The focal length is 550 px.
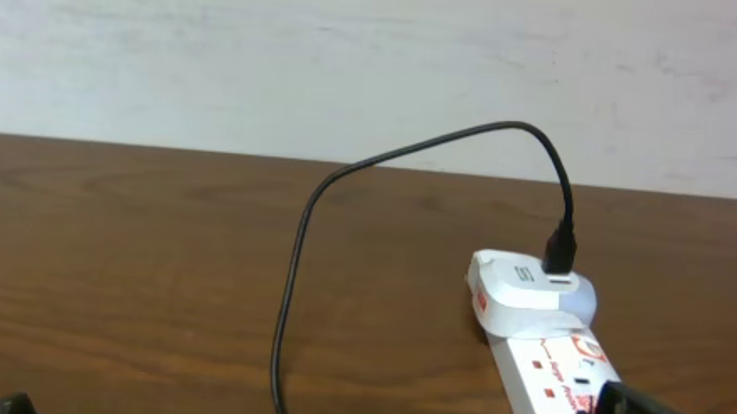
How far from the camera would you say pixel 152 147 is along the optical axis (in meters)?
0.596

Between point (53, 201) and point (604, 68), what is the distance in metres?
0.552

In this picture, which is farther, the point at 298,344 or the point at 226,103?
the point at 226,103

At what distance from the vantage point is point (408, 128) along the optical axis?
1.996 feet

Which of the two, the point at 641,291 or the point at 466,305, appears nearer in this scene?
the point at 466,305

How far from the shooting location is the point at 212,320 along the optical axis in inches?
13.81

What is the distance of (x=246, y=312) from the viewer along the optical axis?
36.3cm

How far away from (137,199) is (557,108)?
1.439 feet

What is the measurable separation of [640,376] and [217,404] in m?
0.263

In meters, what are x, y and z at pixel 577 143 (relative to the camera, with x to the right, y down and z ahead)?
(0.224, -0.067, 0.627)

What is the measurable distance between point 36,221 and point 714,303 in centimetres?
54.8

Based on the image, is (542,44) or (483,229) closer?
(483,229)

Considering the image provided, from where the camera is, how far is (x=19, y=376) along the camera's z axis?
285 millimetres

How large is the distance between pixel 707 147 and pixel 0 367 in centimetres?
69.1

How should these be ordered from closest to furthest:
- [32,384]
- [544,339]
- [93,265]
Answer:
[32,384], [544,339], [93,265]

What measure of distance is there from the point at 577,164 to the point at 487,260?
1.013ft

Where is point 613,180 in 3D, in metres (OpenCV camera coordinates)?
(0.271, -0.028, 0.649)

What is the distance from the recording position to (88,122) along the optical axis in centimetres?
58.2

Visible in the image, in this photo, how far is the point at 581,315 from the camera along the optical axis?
345 mm

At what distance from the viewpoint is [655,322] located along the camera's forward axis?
1.358 feet

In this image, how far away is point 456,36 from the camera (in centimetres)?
56.8

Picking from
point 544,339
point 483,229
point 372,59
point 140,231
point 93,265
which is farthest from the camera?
point 372,59

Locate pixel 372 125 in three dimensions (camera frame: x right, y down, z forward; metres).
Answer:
(0.002, -0.088, 0.604)
